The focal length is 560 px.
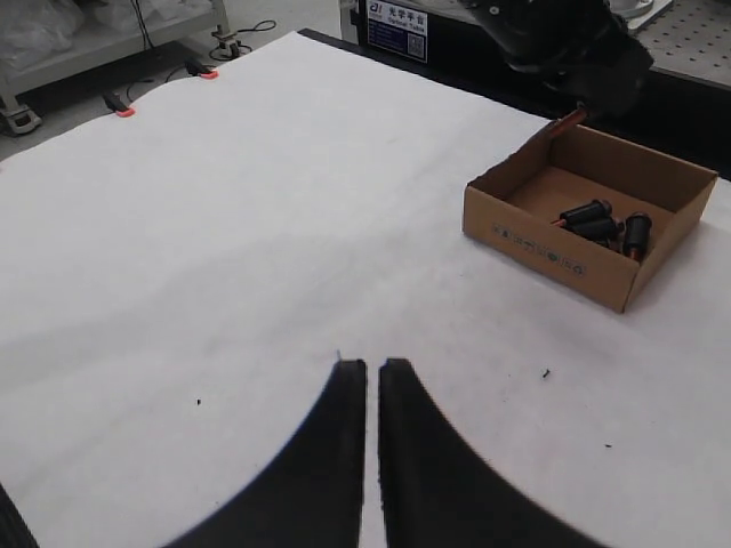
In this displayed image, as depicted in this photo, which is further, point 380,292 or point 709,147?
point 709,147

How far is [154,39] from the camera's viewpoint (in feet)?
8.048

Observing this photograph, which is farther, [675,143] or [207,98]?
[207,98]

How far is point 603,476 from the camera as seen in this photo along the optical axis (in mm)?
344

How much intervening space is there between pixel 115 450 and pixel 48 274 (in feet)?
0.682

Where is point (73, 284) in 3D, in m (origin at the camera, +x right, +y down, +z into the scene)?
(-0.260, 0.031, 0.491)

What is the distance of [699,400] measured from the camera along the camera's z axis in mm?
377

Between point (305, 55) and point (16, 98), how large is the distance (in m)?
2.203

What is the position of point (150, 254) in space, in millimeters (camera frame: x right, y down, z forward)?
(-204, 5, 517)

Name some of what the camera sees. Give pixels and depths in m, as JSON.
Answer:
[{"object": "worktop", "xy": [230, 230], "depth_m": 0.536}, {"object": "box", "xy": [547, 246], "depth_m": 0.443}]

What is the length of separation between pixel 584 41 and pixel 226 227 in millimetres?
348

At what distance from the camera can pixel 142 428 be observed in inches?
15.15

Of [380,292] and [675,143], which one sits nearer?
[380,292]

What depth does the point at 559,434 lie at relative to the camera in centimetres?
36.5

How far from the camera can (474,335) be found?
428mm

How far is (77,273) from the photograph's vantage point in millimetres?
502

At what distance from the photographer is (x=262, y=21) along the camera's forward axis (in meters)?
2.891

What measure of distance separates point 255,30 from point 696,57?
257.2cm
